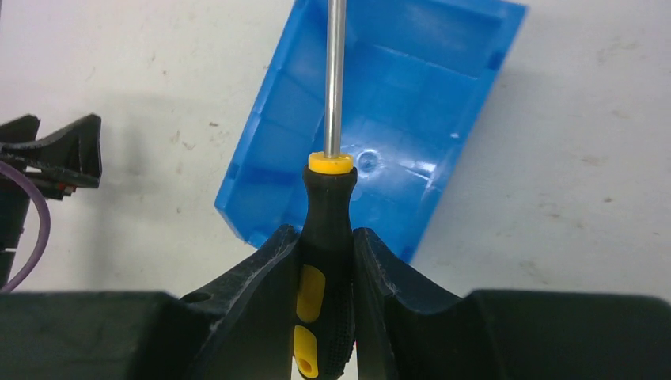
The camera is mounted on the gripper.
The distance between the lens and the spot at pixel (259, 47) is 382 mm.
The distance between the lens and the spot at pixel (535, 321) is 32 mm.
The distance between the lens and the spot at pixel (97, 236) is 448 mm.
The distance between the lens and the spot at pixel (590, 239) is 291 mm.
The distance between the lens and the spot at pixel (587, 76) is 293 mm.
